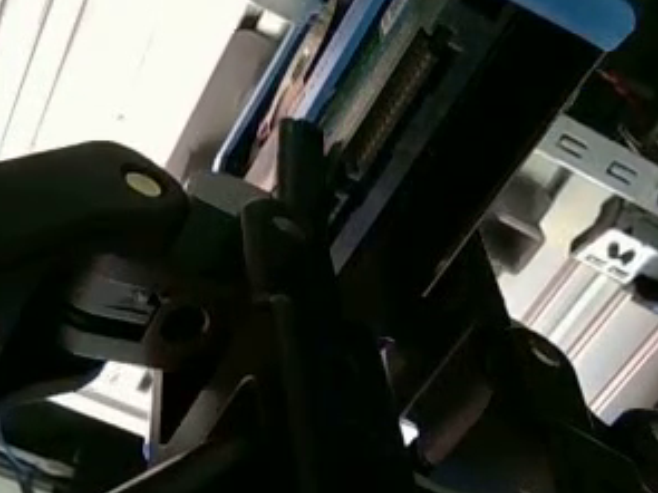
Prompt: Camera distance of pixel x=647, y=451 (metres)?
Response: 0.117

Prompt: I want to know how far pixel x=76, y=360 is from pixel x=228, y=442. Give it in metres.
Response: 0.033

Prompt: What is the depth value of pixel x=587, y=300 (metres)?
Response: 0.559

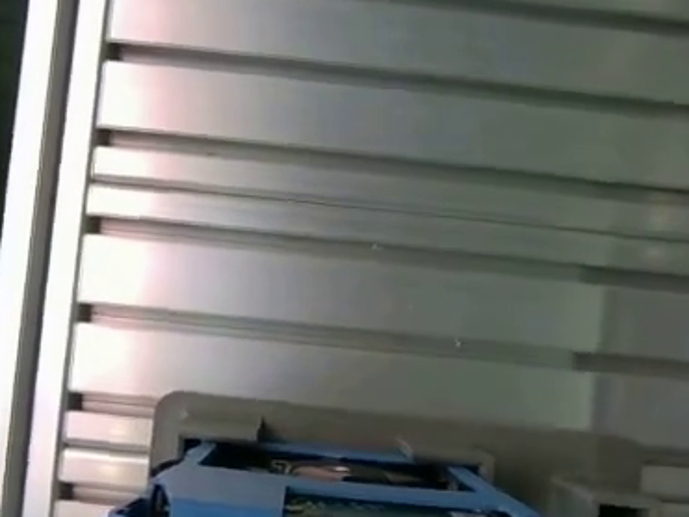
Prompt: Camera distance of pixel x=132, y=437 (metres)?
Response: 0.318

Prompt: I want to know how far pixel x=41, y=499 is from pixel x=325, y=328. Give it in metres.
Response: 0.147

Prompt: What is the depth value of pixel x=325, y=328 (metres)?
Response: 0.330

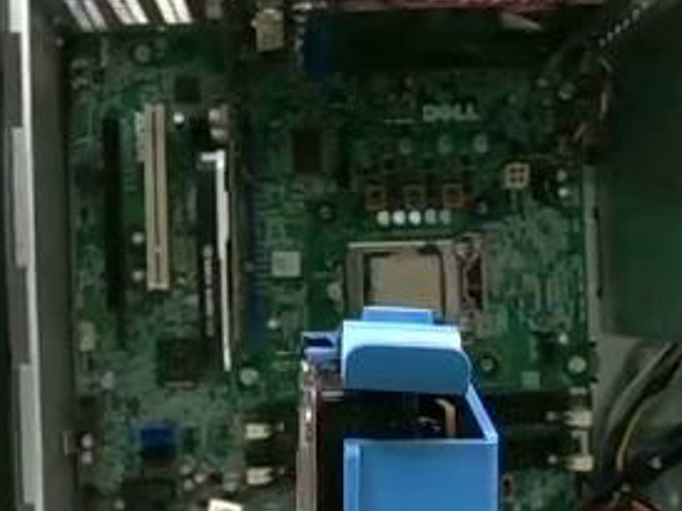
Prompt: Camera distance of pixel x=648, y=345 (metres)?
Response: 0.481

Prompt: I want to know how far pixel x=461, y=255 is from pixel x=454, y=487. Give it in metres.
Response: 0.349

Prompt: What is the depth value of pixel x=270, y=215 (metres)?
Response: 0.467

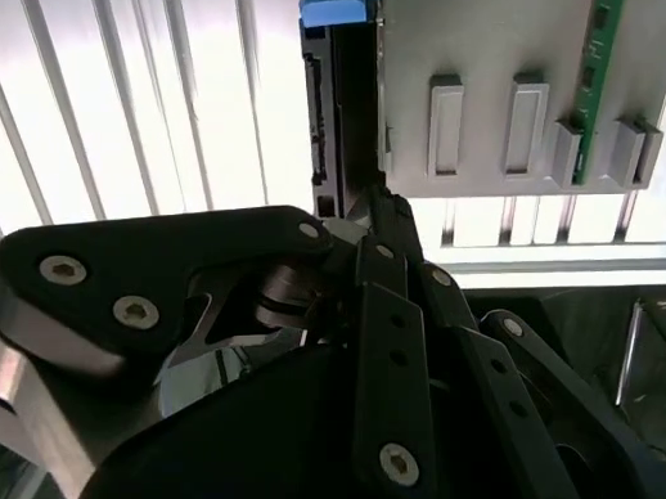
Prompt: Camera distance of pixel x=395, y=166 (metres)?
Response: 0.316

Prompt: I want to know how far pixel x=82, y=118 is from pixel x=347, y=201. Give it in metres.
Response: 0.230

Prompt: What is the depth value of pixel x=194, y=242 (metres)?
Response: 0.094

